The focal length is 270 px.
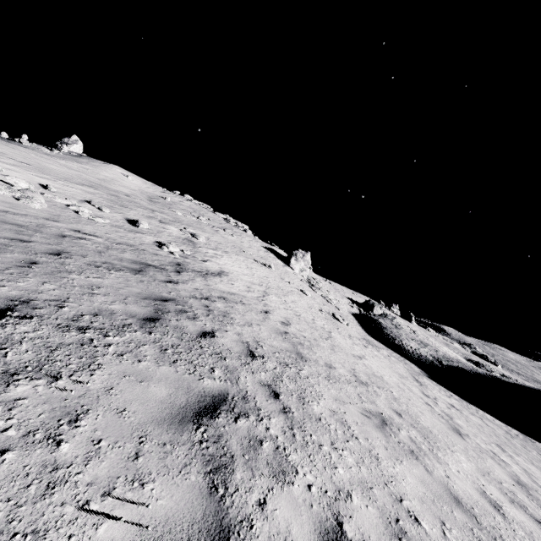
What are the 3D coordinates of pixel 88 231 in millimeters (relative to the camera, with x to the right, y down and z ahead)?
(-7618, -1644, 11312)

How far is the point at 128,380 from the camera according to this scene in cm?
338

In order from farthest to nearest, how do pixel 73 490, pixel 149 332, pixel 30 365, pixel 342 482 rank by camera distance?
pixel 149 332 > pixel 342 482 > pixel 30 365 > pixel 73 490

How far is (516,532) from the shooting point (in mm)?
4031

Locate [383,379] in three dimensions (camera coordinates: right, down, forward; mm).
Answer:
(4211, 4053, 10094)

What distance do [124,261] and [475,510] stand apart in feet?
34.7

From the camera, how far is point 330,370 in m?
7.63

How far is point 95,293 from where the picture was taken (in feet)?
18.4

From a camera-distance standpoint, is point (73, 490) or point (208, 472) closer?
point (73, 490)

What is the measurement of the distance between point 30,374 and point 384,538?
4010 mm

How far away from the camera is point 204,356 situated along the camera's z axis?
4832 millimetres

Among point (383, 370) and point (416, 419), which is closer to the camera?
point (416, 419)

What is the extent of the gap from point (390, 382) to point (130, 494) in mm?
10098

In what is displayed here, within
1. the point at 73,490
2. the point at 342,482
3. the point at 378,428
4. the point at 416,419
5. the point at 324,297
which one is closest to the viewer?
the point at 73,490

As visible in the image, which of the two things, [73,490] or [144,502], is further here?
[144,502]

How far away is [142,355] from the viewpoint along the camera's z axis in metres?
4.05

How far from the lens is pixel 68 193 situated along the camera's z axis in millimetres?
15344

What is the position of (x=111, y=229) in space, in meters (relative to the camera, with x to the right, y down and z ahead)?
(-7.86, -2.02, 13.35)

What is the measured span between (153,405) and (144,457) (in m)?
0.73

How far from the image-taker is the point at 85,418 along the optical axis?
2611mm

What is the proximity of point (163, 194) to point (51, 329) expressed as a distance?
3823 centimetres

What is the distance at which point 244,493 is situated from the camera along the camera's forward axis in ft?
8.38

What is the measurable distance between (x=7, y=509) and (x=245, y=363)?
376 centimetres
